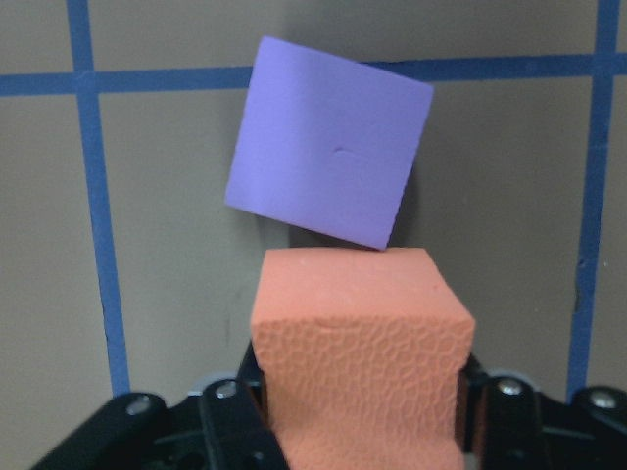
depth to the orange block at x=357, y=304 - 125 mm
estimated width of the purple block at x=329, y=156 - 59 mm
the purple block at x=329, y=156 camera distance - 155 mm
